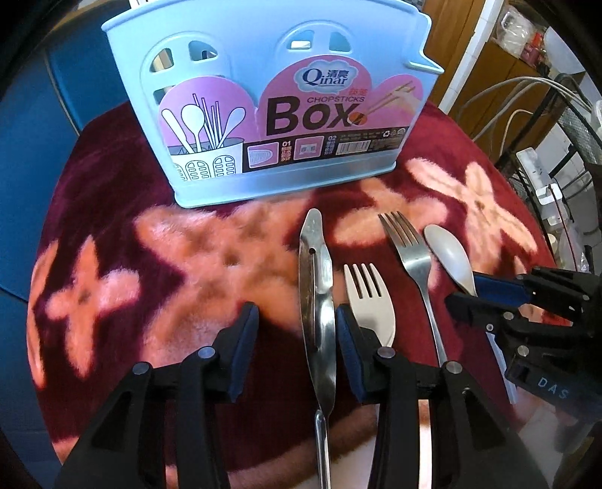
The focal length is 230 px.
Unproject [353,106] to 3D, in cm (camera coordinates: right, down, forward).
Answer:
(3.0, -8.2, 11.0)

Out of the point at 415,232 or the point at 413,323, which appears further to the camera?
the point at 415,232

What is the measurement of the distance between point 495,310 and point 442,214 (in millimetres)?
93

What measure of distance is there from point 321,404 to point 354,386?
0.037 metres

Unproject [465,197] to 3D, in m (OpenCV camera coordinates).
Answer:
(0.161, -0.052, 0.179)

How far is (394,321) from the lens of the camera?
115 millimetres

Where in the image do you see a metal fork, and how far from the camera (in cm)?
[410, 256], 13.6 cm

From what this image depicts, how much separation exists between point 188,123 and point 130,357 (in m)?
0.132

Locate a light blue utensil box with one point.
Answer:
[278, 113]

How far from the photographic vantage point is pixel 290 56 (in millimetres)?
73

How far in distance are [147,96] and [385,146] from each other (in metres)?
0.159

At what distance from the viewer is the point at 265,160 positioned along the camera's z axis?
13.2 cm

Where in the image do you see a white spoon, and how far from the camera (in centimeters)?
(450, 254), 13.9 centimeters

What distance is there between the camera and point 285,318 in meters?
0.119

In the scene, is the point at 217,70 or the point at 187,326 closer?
the point at 217,70

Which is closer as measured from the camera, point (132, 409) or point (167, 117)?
point (132, 409)

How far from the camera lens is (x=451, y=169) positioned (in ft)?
0.650

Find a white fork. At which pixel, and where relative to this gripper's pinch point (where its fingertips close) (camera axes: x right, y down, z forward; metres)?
[371,301], offset (0.039, -0.007, -0.010)

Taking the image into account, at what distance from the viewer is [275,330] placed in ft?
0.380

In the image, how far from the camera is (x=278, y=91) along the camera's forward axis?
90 mm

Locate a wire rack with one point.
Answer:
(564, 124)

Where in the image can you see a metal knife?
(314, 286)

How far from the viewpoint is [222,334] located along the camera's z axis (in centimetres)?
9.2
